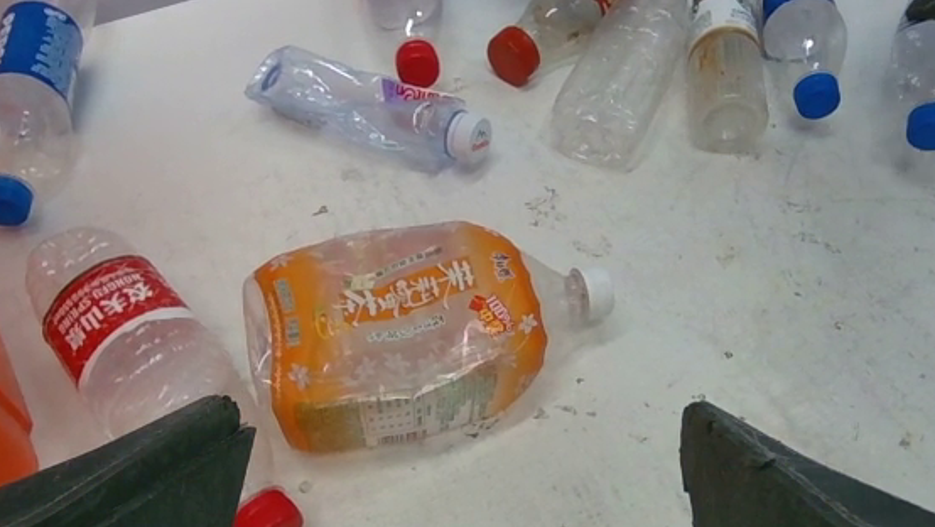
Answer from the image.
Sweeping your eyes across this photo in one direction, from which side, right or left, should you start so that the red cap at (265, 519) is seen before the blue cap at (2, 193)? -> right
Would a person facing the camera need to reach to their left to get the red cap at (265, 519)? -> no
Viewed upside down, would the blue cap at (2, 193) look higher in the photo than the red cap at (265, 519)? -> no
